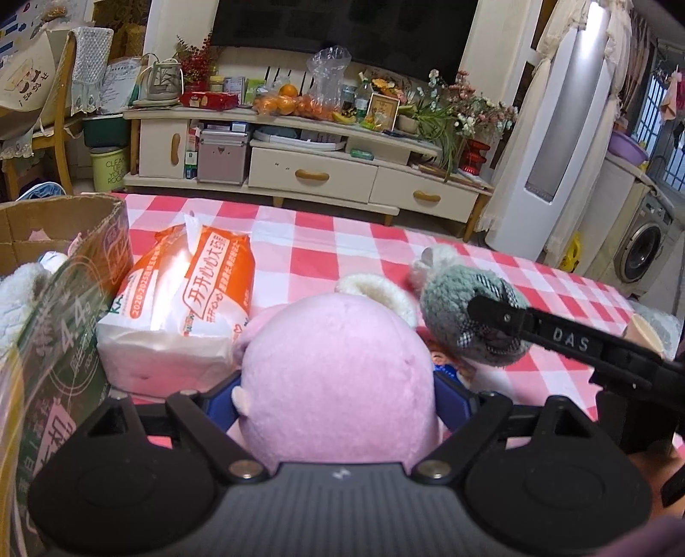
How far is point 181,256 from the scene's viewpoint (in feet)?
0.588

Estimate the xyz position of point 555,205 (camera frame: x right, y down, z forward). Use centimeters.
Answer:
(99.1, -43.9, 118.6)

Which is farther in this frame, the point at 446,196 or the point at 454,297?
the point at 446,196

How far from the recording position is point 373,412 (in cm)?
9.7

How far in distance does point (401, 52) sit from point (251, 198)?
953 millimetres

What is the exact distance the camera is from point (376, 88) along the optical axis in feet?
3.921

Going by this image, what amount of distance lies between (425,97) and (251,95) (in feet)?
2.540

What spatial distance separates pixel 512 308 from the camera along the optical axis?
0.149 meters

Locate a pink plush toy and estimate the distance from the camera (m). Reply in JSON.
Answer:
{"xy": [338, 377], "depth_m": 0.099}

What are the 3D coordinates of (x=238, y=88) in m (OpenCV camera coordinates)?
(-0.422, -0.871, 1.056)

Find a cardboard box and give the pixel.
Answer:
(64, 274)

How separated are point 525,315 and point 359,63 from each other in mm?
1459

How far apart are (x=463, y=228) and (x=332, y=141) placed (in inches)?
30.16

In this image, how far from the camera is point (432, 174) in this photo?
1.257 metres

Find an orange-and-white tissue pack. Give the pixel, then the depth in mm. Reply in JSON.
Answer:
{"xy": [184, 300], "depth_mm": 158}

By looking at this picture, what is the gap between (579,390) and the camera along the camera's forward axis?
26.7cm

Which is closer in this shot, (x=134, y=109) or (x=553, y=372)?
(x=553, y=372)

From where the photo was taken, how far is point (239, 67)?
109.8cm

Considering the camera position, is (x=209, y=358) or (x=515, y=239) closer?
(x=209, y=358)

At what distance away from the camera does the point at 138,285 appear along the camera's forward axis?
0.151 m

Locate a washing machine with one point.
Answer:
[642, 253]
